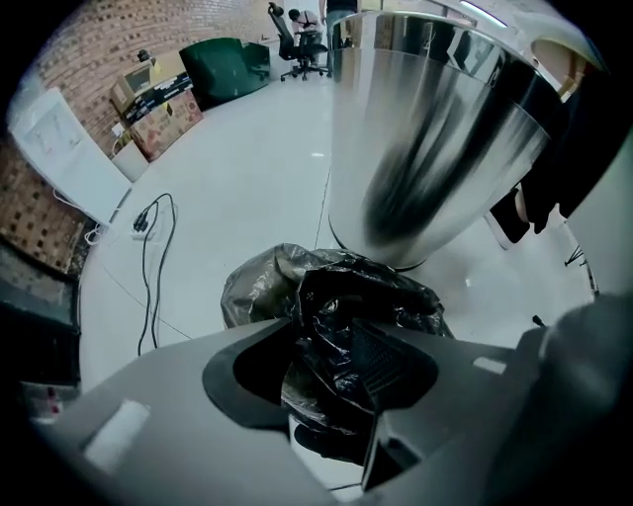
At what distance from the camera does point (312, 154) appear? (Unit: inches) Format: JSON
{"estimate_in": 16.8}
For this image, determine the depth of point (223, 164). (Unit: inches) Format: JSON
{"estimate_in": 17.3}
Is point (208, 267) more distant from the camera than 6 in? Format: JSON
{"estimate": true}
